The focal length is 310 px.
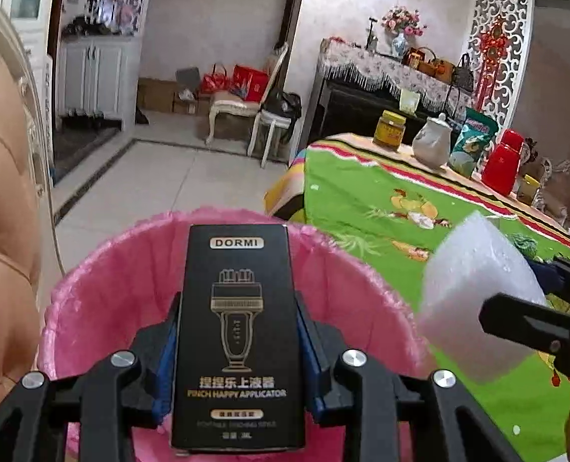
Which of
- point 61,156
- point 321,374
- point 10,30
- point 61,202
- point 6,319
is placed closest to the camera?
point 321,374

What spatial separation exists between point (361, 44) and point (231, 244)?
2985 mm

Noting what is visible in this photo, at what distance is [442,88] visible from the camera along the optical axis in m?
2.41

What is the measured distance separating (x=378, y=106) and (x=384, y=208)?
6.968ft

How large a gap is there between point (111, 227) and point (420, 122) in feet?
8.05

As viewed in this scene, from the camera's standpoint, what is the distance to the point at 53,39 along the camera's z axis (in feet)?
6.21

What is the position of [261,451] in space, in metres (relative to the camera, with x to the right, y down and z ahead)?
(-0.004, 0.063, 0.072)

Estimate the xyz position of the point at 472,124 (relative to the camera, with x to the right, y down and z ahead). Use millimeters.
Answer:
(686, -367, 910)

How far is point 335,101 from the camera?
2.25 m

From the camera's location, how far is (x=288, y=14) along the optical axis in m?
3.10

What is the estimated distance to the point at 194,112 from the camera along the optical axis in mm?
3627

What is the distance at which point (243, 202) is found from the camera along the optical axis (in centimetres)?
204.6

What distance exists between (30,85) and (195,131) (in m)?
2.96

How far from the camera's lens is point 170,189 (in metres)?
1.94

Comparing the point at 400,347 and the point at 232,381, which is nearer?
the point at 232,381

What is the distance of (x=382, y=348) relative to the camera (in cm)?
21.4

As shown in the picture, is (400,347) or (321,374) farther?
(400,347)

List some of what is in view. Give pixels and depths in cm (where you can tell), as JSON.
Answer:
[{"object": "white jug", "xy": [432, 141], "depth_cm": 83.5}, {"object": "green bag", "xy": [471, 141], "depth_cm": 89.9}, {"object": "foam", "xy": [476, 291], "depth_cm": 11.6}, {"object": "red flask", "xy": [504, 160]}, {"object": "yellow jar", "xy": [389, 128], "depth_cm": 86.8}, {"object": "black DORMI box", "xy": [237, 327], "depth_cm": 9.4}]
